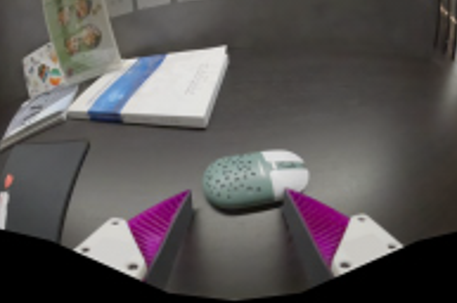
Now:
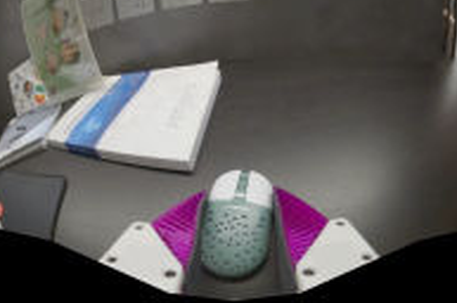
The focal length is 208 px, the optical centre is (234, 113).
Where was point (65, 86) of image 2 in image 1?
[82, 68]
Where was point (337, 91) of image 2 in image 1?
[329, 73]
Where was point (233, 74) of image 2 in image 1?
[239, 58]
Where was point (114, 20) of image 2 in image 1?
[133, 9]
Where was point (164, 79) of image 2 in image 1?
[179, 60]
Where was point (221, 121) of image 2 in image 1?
[229, 93]
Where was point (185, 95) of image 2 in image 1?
[199, 72]
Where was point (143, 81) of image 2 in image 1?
[160, 62]
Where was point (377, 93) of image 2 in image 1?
[367, 77]
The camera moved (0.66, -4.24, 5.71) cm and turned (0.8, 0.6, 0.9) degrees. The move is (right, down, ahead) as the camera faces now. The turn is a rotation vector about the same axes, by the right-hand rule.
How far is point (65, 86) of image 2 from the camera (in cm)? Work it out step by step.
Match in image 1: (82, 68)
Lens distortion: too large to triangulate
Depth by eye ~ 36.1 cm
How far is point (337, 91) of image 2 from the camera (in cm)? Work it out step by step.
Match in image 1: (329, 73)
Lens distortion: too large to triangulate
Depth by eye ~ 36.3 cm
